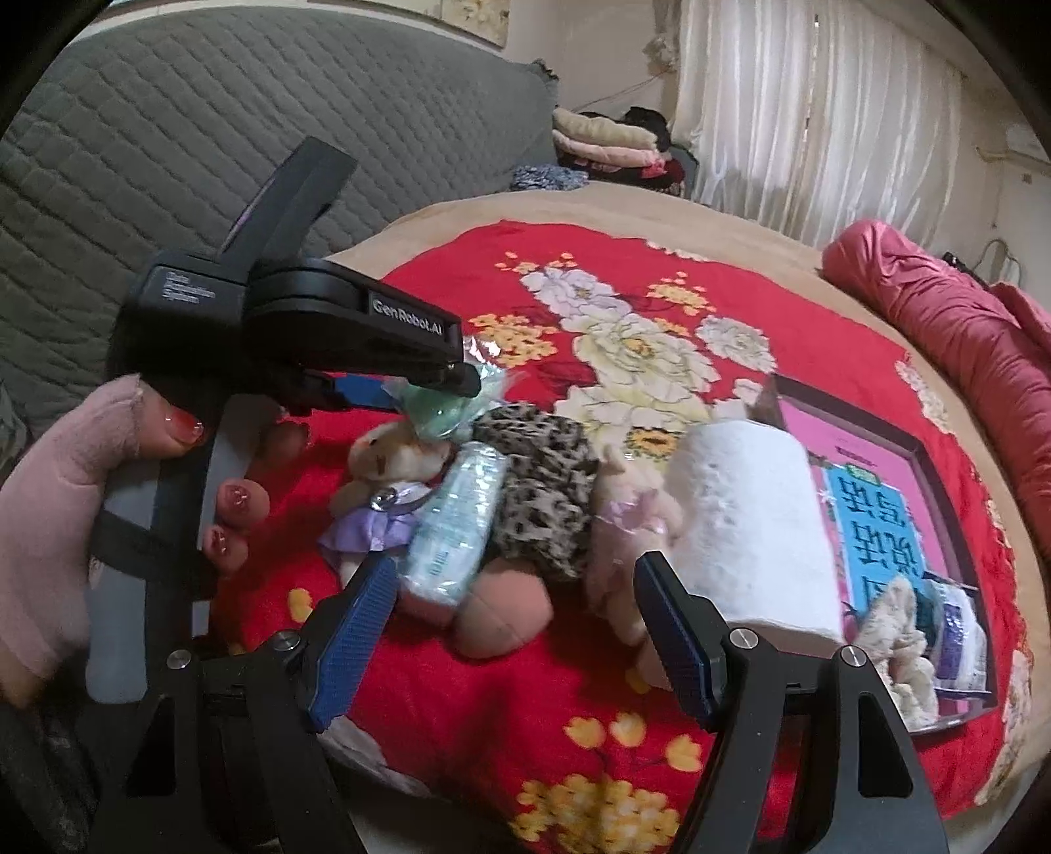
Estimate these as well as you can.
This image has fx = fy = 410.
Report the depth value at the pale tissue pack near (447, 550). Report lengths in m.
0.160 meters, roughly.

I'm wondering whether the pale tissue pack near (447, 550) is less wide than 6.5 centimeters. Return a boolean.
True

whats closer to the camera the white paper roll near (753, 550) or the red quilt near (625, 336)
That's the white paper roll.

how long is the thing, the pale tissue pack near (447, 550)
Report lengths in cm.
It comes to about 8.3 centimeters.

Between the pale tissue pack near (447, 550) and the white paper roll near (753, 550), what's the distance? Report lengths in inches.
My estimate is 4.8 inches.

